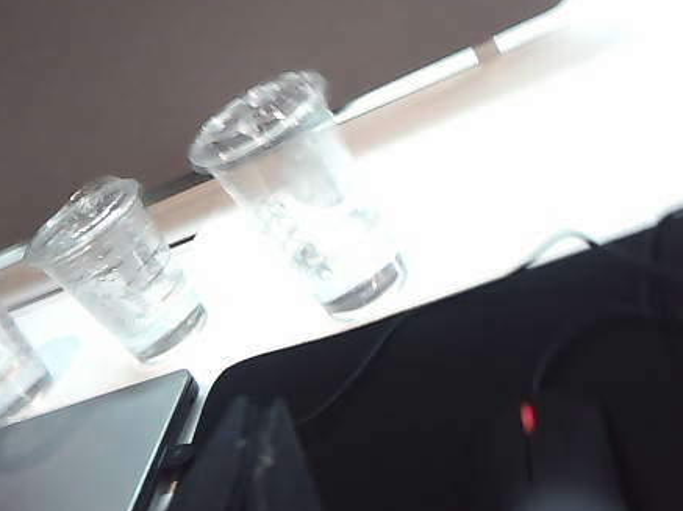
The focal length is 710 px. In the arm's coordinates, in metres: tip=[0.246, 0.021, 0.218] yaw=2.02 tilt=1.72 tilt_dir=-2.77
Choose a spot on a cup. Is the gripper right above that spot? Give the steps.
Cup: at (274, 147)
Going straight down, the gripper lands: below the picture
Error right in the picture ≈ -0.058 m
Error up in the picture ≈ 0.292 m
Picture right, in the arm's axes = (cos(yaw), sin(yaw)) = (cos(2.02), sin(2.02)) = (-0.434, 0.901)
Picture up, in the arm's axes = (-sin(yaw), cos(yaw)) = (-0.901, -0.434)
Move = error right × picture right + error up × picture up = -0.058 × (-0.434, 0.901) + 0.292 × (-0.901, -0.434) = (-0.238, -0.179) m
Goal = tip + move = (0.246, 0.021) + (-0.238, -0.179) = (0.008, -0.158) m
Length of the move = √((-0.238)² + (-0.179)²) = 0.298 m
Lined up (within 0.02 m)? 0.298 ≥ 0.02, so no
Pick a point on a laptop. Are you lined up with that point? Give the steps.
Laptop: at (75, 468)
Going straight down, the gripper lands: below the picture
Error right in the picture ≈ -0.260 m
Error up in the picture ≈ 0.260 m
Picture right, in the arm's axes = (cos(yaw), sin(yaw)) = (cos(2.02), sin(2.02)) = (-0.434, 0.901)
Picture up, in the arm's axes = (-sin(yaw), cos(yaw)) = (-0.901, -0.434)
Move = error right × picture right + error up × picture up = -0.260 × (-0.434, 0.901) + 0.260 × (-0.901, -0.434) = (-0.121, -0.347) m
Goal = tip + move = (0.246, 0.021) + (-0.121, -0.347) = (0.125, -0.326) m
Length of the move = √((-0.121)² + (-0.347)²) = 0.367 m
Lined up (within 0.02 m)? 0.367 ≥ 0.02, so no
